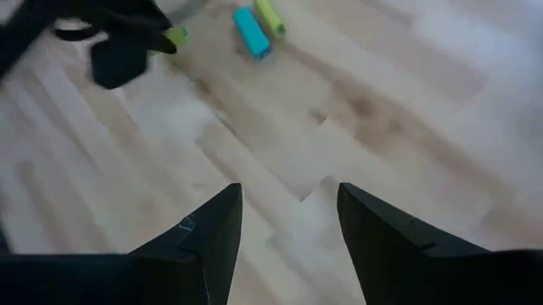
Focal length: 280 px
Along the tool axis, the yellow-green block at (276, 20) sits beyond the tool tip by 0.279m.
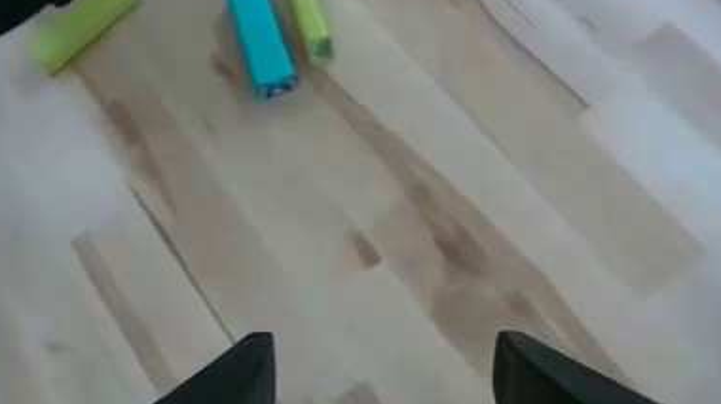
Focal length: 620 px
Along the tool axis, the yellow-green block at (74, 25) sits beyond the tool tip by 0.303m.
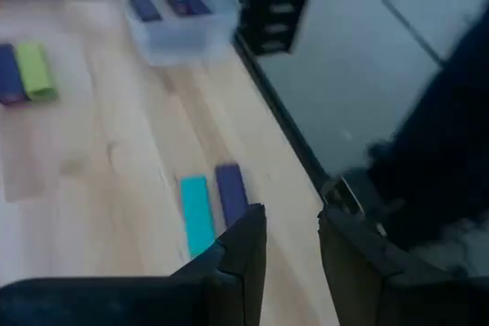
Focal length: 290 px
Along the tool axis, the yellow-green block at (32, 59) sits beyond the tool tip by 0.237m.
